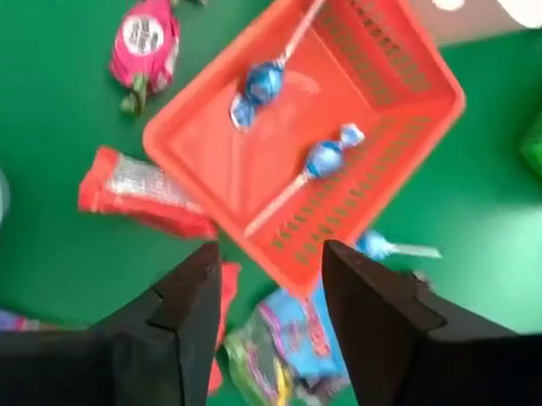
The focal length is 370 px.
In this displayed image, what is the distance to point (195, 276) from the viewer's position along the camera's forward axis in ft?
0.26

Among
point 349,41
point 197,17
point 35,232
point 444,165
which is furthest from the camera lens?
point 444,165

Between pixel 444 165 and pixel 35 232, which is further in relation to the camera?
pixel 444 165

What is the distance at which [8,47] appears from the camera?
6.69 inches

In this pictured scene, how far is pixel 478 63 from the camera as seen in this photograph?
0.30 m

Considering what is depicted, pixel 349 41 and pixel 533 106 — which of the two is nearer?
pixel 349 41

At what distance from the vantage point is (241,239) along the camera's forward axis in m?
0.17

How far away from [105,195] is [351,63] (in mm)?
172

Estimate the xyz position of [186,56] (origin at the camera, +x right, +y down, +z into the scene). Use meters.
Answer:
(-0.049, -0.085, 0.208)

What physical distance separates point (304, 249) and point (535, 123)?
256 millimetres

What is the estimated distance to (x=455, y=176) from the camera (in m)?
0.31

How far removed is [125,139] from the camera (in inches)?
7.78

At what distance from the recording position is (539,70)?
336mm

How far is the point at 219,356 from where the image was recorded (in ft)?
0.74

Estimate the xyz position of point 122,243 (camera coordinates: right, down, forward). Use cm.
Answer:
(-8.5, 2.3, 20.1)

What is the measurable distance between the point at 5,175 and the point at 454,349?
0.20 m

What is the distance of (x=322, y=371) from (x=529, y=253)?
0.23 m

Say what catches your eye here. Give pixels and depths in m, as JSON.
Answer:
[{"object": "orange tray", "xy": [373, 113], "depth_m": 0.261}]
